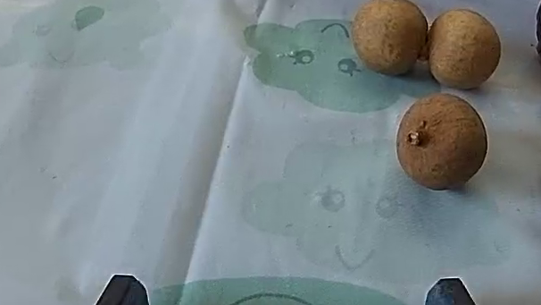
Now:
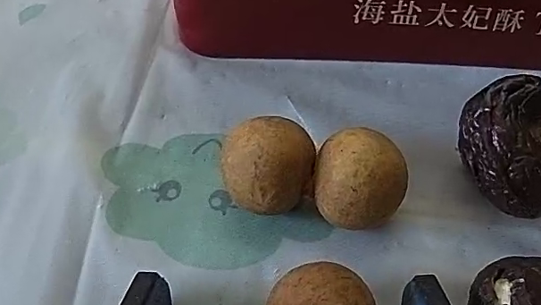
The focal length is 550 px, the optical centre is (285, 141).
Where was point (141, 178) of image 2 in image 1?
[279, 47]
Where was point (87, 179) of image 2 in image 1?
[233, 44]
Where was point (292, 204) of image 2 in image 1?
[409, 66]
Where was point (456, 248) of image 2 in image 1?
[536, 113]
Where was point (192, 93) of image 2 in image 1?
out of view
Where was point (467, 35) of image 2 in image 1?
out of view
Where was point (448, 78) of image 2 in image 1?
out of view
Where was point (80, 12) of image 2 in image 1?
out of view
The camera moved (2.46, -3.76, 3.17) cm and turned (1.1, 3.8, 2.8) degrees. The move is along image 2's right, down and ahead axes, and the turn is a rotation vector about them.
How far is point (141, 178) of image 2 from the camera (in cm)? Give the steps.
Same point in image 1: (279, 47)
Lens distortion: small
Without the rotation = (279, 47) rotated by (-1.1, -3.8, -2.8) degrees = (238, 59)
Disparity in y = 59 - 178 = -119 px
Pixels from centre = 59 - 141 = -82 px
Depth = (focal length · move down - pixels from centre · move ahead) / disparity = (550 · (-3.76) - (-82) · 3.17) / (-119) = (-2068 - (-259.94)) / (-119) = -1808.06 / (-119) = 15.2 cm
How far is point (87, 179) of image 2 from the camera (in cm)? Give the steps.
Same point in image 1: (233, 44)
Lens distortion: too large to triangulate
Estimated depth ≈ 14.9 cm
